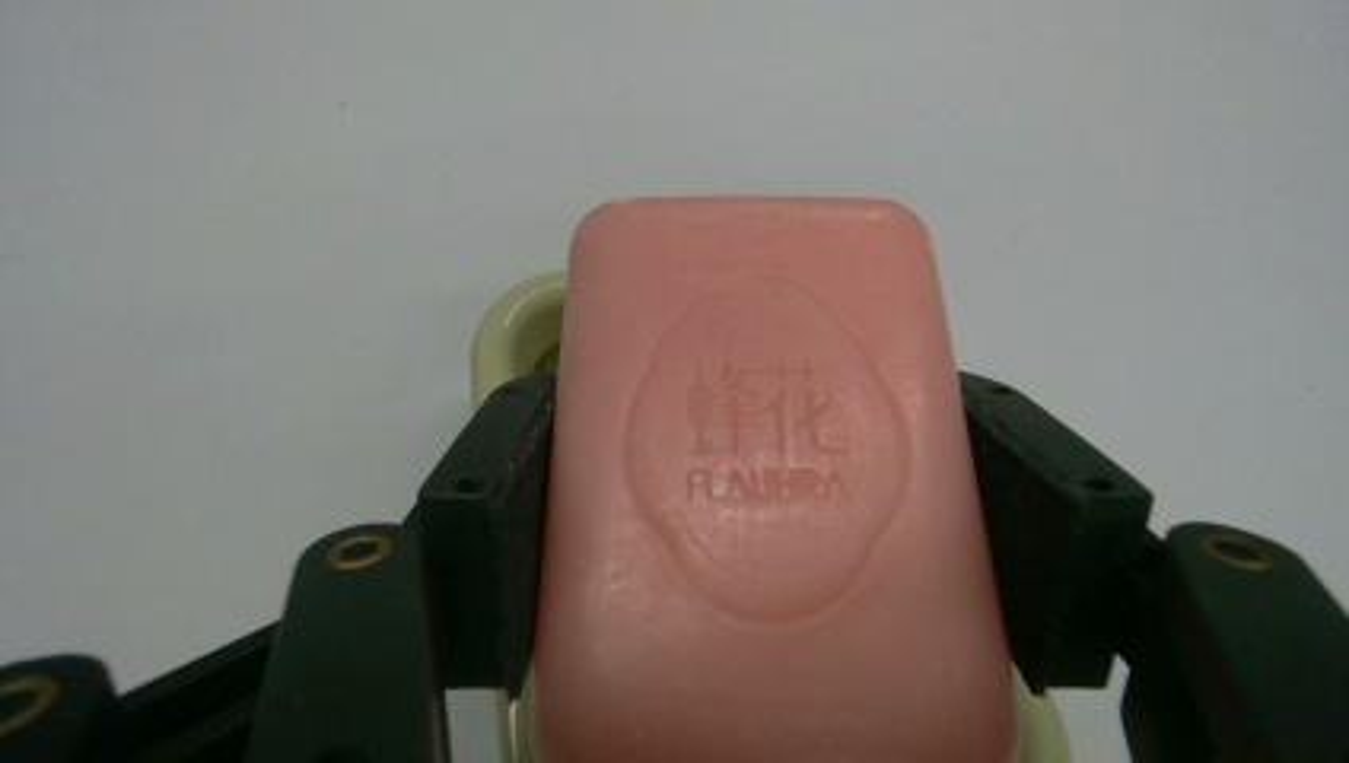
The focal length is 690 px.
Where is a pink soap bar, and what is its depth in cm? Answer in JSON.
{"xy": [771, 624], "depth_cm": 7.2}
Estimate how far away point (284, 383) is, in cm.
16.7
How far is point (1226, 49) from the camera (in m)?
0.243
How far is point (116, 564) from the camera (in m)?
0.144
